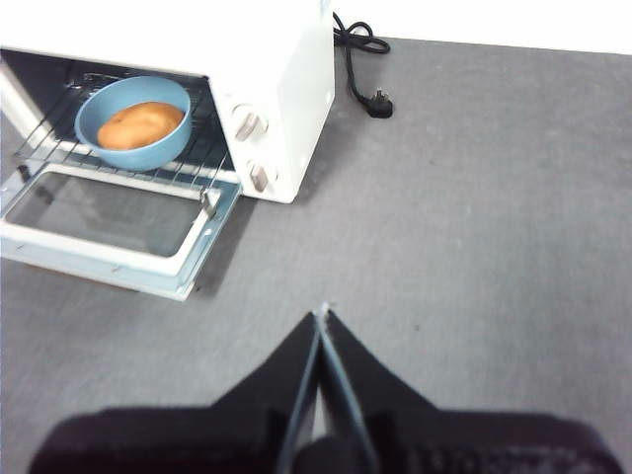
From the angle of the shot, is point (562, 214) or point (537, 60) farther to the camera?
point (537, 60)

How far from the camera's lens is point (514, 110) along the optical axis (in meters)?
0.653

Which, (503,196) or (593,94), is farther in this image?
(593,94)

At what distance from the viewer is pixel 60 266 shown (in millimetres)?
490

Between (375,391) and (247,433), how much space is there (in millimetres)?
37

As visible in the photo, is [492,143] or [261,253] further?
[492,143]

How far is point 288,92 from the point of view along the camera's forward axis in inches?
17.09

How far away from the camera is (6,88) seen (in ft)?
1.647

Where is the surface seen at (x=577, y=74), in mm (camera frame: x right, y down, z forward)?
(392, -250, 693)

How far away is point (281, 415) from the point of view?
71 millimetres

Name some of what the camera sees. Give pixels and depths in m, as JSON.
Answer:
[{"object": "blue bowl", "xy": [133, 122], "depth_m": 0.463}]

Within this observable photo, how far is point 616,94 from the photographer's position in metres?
0.664

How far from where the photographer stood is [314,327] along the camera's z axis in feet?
0.376

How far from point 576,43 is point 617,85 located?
3.99 inches

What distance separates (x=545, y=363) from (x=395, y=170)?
0.292 metres

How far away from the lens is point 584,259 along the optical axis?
1.677 ft

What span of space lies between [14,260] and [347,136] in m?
0.454

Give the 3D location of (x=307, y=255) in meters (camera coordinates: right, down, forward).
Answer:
(-0.020, 0.024, 0.530)
